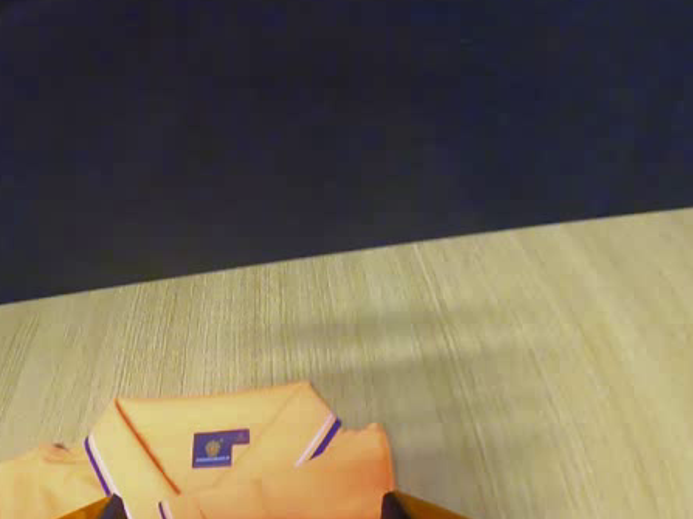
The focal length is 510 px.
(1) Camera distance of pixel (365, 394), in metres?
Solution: 0.328
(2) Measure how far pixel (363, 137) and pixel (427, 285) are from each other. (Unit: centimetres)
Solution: 14.4
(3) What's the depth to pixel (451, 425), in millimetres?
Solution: 301
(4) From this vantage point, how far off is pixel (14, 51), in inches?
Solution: 10.0
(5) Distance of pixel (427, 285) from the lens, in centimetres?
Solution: 40.7
